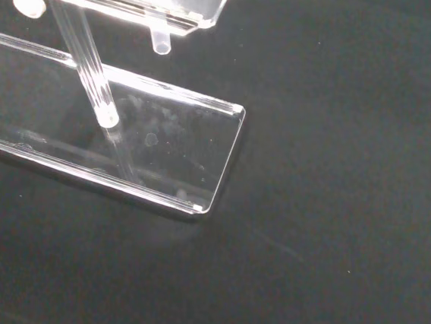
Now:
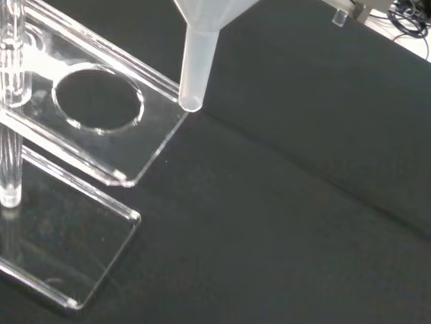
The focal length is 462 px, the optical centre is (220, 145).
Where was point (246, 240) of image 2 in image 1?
[371, 109]
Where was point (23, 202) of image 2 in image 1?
[122, 120]
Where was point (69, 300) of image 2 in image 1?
[194, 207]
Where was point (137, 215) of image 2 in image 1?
[241, 108]
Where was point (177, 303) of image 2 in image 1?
[309, 189]
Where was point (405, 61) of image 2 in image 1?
out of view
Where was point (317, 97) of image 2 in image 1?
out of view
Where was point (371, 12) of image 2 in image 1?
out of view
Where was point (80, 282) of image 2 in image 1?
[199, 186]
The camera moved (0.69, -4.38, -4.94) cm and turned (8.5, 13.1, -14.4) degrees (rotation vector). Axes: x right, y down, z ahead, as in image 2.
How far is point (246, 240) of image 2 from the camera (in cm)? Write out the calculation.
Match in image 1: (371, 109)
Lens distortion: small
With the camera's turn undone = (371, 109) rotated by (-8.5, -13.1, 14.4) degrees = (257, 202)
Disparity in y = 202 - 240 = -38 px
Pixels from centre = 202 - 145 = 57 px
Depth = (focal length × move down - pixels from centre × move ahead) / disparity = (462 × (-4.38) - 57 × (-4.94)) / (-38) = (-2023.56 - (-281.58)) / (-38) = -1741.98 / (-38) = 45.8 cm
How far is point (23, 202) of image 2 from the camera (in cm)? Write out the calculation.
Match in image 1: (122, 120)
Lens distortion: small
With the camera's turn undone = (122, 120) rotated by (-8.5, -13.1, 14.4) degrees = (6, 150)
Disparity in y = 150 - 202 = -52 px
Pixels from centre = 150 - 145 = 5 px
Depth = (focal length × move down - pixels from centre × move ahead) / disparity = (462 × (-4.38) - 5 × (-4.94)) / (-52) = (-2023.56 - (-24.7)) / (-52) = -1998.86 / (-52) = 38.4 cm
